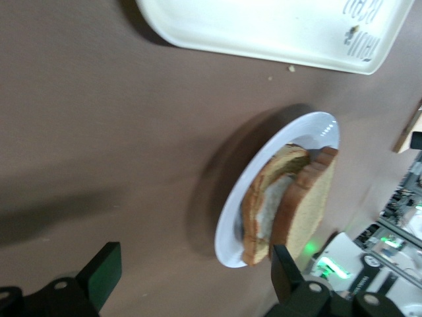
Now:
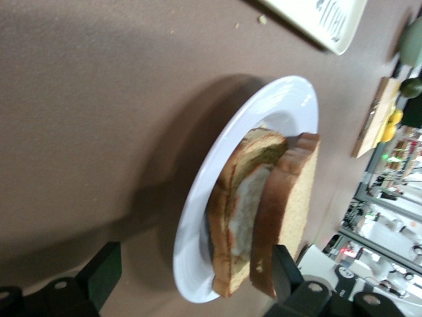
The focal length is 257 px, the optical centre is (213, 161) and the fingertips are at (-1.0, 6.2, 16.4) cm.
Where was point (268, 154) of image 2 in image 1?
[291, 165]
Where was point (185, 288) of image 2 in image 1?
[222, 256]
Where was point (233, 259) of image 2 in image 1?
[258, 241]
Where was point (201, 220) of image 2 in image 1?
[237, 211]
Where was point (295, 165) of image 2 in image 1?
[308, 180]
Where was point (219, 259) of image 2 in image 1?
[248, 239]
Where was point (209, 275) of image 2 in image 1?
[239, 249]
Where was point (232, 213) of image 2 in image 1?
[258, 209]
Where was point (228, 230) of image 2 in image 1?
[255, 220]
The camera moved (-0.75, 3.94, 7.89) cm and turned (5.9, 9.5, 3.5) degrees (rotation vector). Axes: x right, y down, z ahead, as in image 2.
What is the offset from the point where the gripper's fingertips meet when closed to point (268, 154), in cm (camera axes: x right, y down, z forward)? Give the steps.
Match in image 1: (291, 165)
Lens distortion: small
With the camera's turn undone = (291, 165) rotated by (-5.9, -9.5, -3.5) degrees = (248, 188)
Shift in y = 188 - 154 = 34 px
Pixels from centre = 188 - 161 = 27 px
Depth = (focal length * move down - pixels from centre * move ahead) / shift = (257 * 3.94 - 27 * 7.89) / 34 = (1012.58 - 213.03) / 34 = 799.55 / 34 = 23.5 cm
Right of the camera = (x - centre x) * depth / focal length = (268 - 213) * 23.5 / 257 = 5.0 cm
Down from the camera = (y - centre y) * depth / focal length = (154 - 161) * 23.5 / 257 = -0.6 cm
Offset = (right, down, depth) - fingertips = (5.0, -0.6, 23.5) - (-1.0, 6.2, 16.4) = (6.0, -6.8, 7.1) cm
Between the fingers? no
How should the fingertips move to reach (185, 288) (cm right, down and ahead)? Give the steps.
Match in image 1: (222, 256)
Lens distortion: small
With the camera's turn undone = (222, 256) rotated by (-5.9, -9.5, -3.5) degrees = (186, 289)
Shift in x = 186 - 185 = 1 px, too small to triangulate
Depth ≈ 19.4 cm
Right of the camera = (x - centre x) * depth / focal length = (185 - 213) * 19.4 / 257 = -2.1 cm
Down from the camera = (y - centre y) * depth / focal length = (288 - 161) * 19.4 / 257 = 9.6 cm
Offset = (right, down, depth) - fingertips = (-2.1, 9.6, 19.4) - (-1.0, 6.2, 16.4) = (-1.1, 3.4, 3.0) cm
Between the fingers? no
